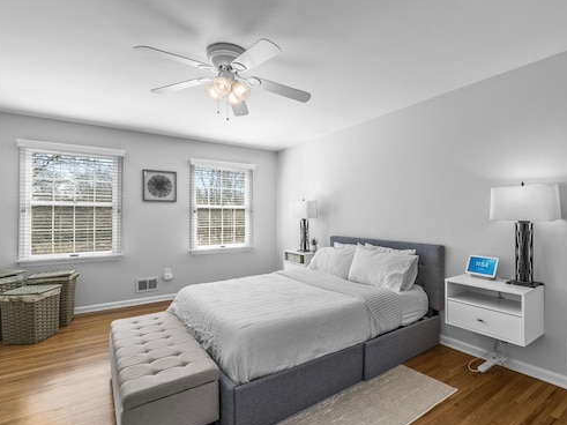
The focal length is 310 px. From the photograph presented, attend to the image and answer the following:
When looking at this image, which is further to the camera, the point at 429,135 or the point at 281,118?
the point at 281,118

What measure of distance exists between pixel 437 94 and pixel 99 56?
3.20m

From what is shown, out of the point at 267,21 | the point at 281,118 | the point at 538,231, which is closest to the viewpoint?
the point at 267,21

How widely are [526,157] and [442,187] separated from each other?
0.80 metres

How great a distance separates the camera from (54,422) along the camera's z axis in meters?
2.18

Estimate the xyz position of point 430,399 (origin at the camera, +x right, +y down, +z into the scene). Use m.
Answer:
(1.12, 1.42, 2.24)

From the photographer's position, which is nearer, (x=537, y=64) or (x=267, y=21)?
(x=267, y=21)

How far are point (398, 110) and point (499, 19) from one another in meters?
1.76

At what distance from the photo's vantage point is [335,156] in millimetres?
4715

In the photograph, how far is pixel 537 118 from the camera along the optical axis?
8.18ft

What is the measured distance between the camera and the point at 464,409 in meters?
2.10

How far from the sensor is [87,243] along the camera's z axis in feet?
15.0

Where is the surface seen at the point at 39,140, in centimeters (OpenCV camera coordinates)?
(-316, -94, 429)

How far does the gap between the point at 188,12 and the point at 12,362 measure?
3.50 meters

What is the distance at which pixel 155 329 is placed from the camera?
255 centimetres

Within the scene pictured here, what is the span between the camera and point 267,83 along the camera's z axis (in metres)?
2.42

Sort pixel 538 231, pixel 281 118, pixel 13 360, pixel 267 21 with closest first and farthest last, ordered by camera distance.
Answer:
pixel 267 21, pixel 538 231, pixel 13 360, pixel 281 118

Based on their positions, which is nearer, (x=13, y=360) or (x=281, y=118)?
(x=13, y=360)

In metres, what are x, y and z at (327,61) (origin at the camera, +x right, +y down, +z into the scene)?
(0.38, -1.28, 2.61)

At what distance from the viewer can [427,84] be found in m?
2.99

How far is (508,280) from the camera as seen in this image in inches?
102

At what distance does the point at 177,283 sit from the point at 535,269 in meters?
4.76

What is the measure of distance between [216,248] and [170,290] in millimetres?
987
